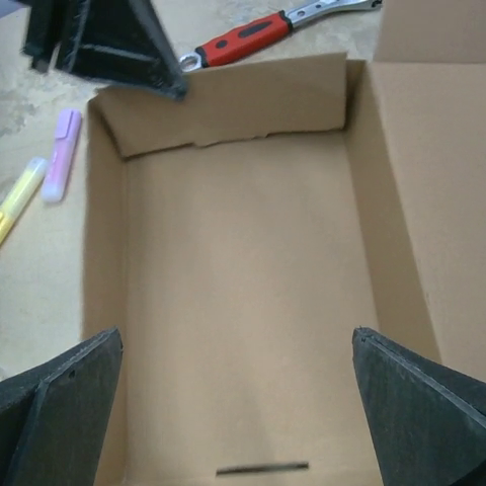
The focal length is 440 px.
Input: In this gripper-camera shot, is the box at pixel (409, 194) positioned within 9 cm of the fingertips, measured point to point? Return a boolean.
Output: false
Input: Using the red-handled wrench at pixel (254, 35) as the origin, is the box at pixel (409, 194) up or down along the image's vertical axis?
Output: down
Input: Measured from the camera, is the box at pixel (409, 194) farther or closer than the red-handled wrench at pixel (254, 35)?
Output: closer
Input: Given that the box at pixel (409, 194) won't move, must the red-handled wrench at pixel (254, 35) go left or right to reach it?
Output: right
